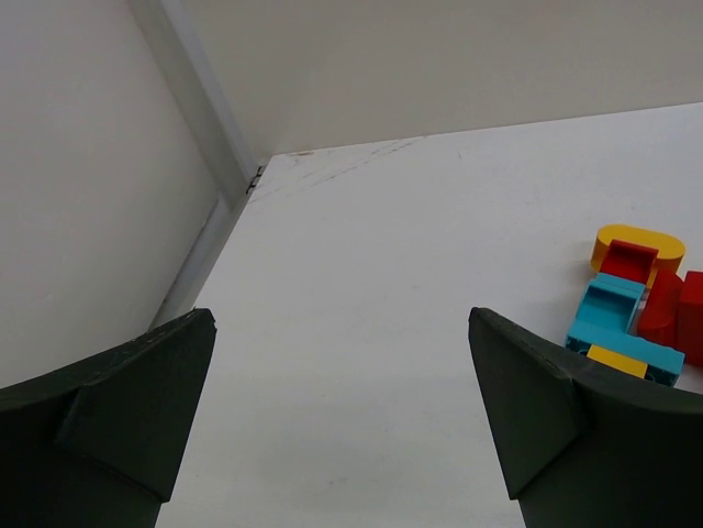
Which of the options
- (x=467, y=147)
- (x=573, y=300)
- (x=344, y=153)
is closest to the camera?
(x=573, y=300)

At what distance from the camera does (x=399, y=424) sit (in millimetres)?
328

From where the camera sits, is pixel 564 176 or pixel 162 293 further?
pixel 162 293

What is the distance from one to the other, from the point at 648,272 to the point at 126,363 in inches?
13.47

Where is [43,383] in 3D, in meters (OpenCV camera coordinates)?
(-0.062, 0.022, 0.084)

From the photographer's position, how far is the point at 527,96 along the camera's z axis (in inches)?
21.96

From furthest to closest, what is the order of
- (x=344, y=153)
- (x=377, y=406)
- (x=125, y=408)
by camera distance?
(x=344, y=153) → (x=377, y=406) → (x=125, y=408)

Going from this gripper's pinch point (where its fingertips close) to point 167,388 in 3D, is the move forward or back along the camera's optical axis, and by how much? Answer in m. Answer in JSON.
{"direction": "back", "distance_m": 0.034}

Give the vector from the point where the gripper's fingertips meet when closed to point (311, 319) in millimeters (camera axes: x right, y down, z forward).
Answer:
(-37, 32, 275)

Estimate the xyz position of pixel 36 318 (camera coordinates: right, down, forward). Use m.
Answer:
(-0.299, 0.045, 0.401)

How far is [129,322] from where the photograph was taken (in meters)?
0.519

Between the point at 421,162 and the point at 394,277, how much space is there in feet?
0.693

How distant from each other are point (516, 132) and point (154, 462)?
1.929 ft

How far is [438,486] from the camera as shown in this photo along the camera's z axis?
0.951ft

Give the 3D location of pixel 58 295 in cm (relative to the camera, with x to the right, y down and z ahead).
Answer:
(-29.6, 2.5, 42.6)

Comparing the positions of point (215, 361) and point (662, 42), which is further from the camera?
point (662, 42)

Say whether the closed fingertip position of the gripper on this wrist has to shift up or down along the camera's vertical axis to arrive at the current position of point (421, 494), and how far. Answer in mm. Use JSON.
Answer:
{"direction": "down", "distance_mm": 135}

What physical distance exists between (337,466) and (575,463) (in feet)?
0.872

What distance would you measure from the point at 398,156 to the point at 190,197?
0.329 metres

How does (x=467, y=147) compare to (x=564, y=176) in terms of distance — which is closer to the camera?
(x=564, y=176)

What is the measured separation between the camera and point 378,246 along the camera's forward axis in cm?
47.8

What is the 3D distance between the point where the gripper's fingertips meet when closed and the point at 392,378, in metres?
0.224

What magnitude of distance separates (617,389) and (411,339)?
308mm

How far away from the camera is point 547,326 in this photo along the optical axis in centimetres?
35.9

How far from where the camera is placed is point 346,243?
0.494 m

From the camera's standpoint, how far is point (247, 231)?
557 millimetres

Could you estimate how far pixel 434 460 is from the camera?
0.303 m
